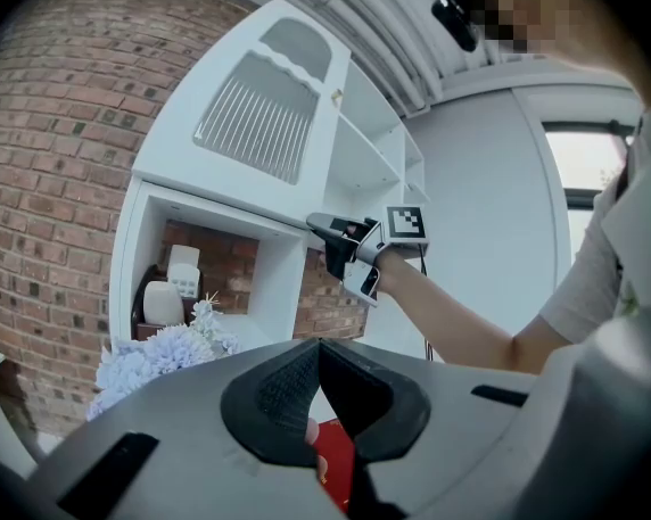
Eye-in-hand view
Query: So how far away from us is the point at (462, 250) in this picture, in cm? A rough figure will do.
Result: Estimated at 87 cm.
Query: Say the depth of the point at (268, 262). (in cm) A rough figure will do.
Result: About 41 cm from the camera.
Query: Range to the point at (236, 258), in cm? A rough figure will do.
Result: 51 cm, roughly.
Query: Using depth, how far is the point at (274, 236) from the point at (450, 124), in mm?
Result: roughly 1612 mm
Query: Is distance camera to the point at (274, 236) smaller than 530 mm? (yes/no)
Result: Yes
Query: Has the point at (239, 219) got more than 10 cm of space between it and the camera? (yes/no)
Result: Yes
